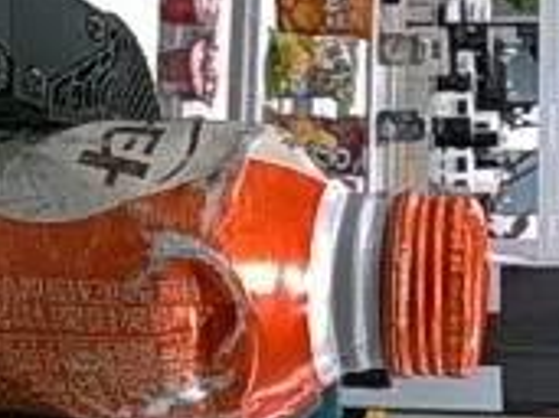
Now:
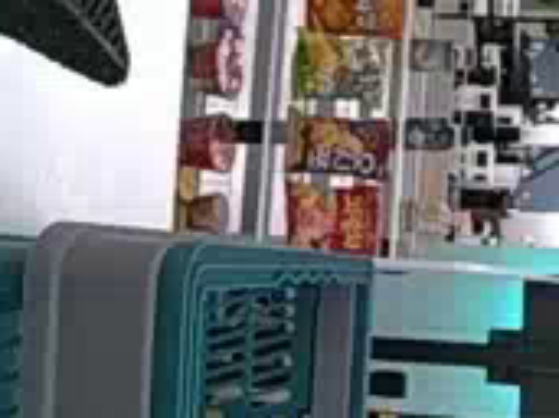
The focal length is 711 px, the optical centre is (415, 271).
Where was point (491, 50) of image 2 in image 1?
[466, 57]
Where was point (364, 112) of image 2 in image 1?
[338, 110]
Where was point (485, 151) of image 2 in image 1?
[464, 157]
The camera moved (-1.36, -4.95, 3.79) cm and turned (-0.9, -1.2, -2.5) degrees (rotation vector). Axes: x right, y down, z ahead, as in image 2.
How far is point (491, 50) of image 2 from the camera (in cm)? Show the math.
In image 1: (466, 57)
Lens distortion: small
With the camera's turn undone = (466, 57) rotated by (0.9, 1.2, 2.5) degrees = (491, 47)
Parallax in y = 47 - 50 = -3 px, too small to triangulate
Estimated depth ≈ 685.3 cm
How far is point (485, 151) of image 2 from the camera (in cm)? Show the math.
In image 1: (464, 157)
Lens distortion: small
With the camera's turn undone = (464, 157) rotated by (0.9, 1.2, 2.5) degrees = (484, 148)
Parallax in y = 148 - 151 = -3 px, too small to triangulate
Estimated depth ≈ 658.1 cm
